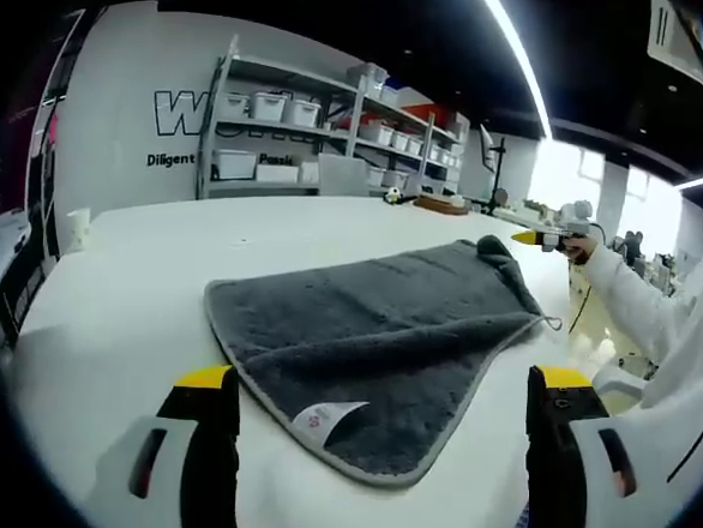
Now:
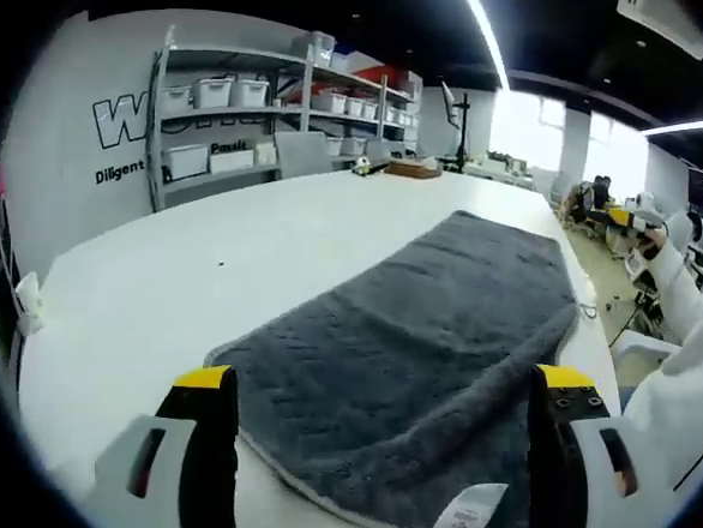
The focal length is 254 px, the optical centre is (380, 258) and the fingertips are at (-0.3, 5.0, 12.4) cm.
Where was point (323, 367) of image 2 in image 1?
[286, 305]
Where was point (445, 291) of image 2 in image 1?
[410, 285]
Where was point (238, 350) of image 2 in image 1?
[231, 285]
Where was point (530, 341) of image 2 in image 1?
[455, 322]
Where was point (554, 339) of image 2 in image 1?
[487, 328]
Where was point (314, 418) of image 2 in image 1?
[263, 326]
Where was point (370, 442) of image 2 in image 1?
[290, 347]
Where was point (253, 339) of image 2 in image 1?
[245, 282]
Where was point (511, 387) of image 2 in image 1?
[421, 344]
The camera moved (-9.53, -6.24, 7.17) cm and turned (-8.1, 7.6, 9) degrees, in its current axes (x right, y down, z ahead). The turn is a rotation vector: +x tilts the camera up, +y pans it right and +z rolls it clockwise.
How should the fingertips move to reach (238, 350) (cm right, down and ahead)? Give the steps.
Match in image 1: (231, 285)
Lens distortion: too large to triangulate
Estimated depth ≈ 20.9 cm
Right of the camera ≈ -14.0 cm
Down from the camera ≈ 9.0 cm
Offset = (right, down, depth) − fingertips = (-14.0, 9.0, 20.9) − (-0.3, 5.0, 12.4) = (-13.7, 4.0, 8.5) cm
Between the fingers? no
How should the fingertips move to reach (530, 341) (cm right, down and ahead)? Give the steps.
Match in image 1: (455, 322)
Lens distortion: too large to triangulate
Estimated depth ≈ 21.9 cm
Right of the camera ≈ 15.5 cm
Down from the camera ≈ 8.5 cm
Offset = (right, down, depth) − fingertips = (15.5, 8.5, 21.9) − (-0.3, 5.0, 12.4) = (15.8, 3.5, 9.5) cm
Between the fingers? no
